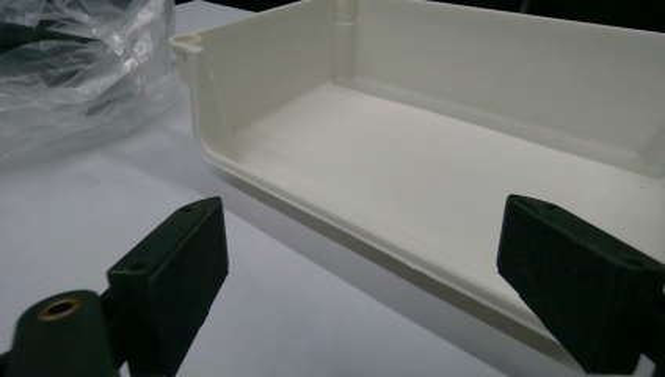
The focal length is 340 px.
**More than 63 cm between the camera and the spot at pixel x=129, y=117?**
No

